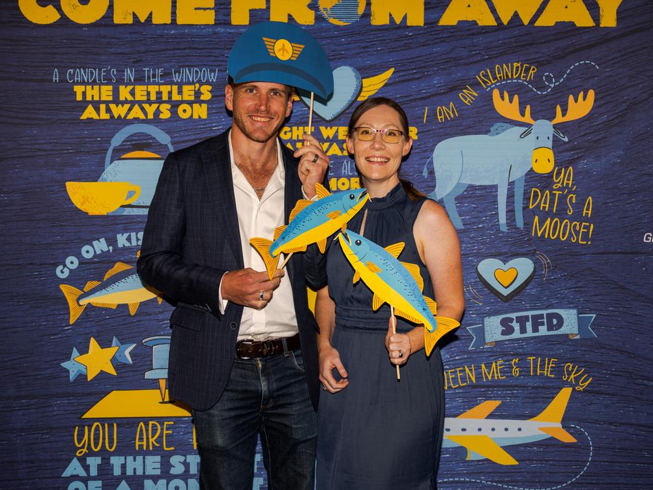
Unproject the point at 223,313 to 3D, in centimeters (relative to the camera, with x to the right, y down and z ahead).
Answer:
(-33, 22, 193)

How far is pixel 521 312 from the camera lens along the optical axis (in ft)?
8.83

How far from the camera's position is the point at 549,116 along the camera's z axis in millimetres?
2677

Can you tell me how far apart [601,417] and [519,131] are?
136 cm

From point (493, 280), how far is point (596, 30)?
3.98 feet

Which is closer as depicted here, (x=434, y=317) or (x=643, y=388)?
(x=434, y=317)

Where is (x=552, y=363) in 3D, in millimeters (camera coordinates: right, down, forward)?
(1025, 540, 2711)

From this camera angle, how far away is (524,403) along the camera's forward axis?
272cm

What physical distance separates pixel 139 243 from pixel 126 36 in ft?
2.92

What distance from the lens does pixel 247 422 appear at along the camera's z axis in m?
2.03

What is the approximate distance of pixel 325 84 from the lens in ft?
6.72

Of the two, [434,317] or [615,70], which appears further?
[615,70]

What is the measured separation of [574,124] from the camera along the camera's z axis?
2678 millimetres

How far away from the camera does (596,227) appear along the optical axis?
2.70 meters

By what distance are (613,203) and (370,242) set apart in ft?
5.19

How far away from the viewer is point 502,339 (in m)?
2.70

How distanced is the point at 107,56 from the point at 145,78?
18 cm

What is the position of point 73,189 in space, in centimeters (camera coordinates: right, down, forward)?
(-110, -24, 259)

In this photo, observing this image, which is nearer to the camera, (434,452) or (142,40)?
(434,452)

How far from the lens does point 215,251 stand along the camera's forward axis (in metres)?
1.97

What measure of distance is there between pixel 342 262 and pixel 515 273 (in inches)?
44.1
